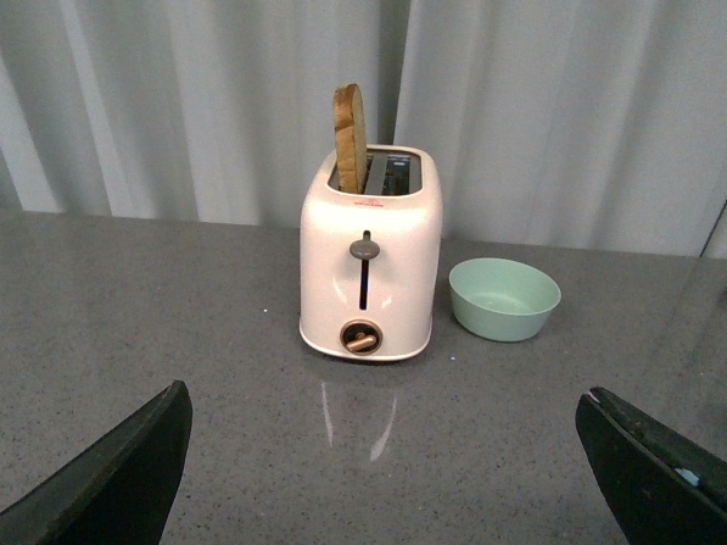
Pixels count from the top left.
- Along the approach direction, how far is the toaster past the fingertips?
- 278 mm or so.
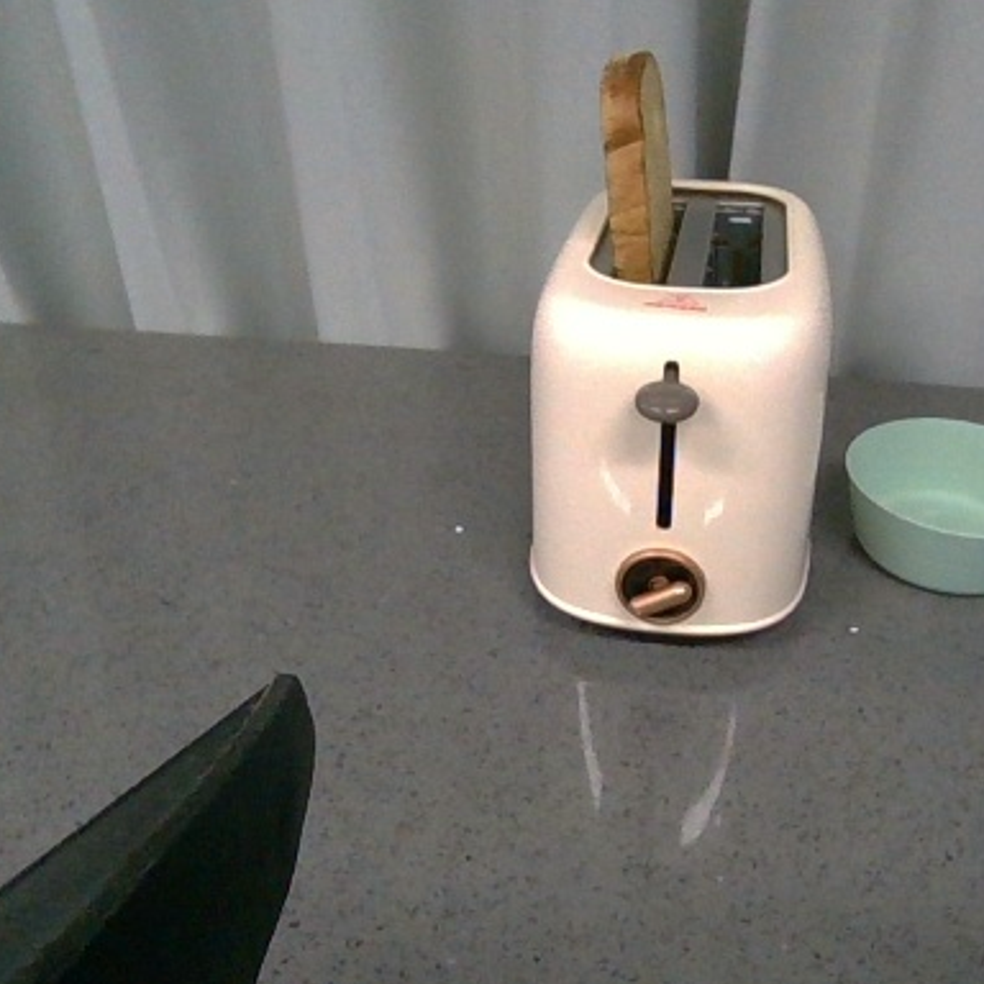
- Along the approach direction, how far is the toaster past the fingertips?
- 276 mm or so.
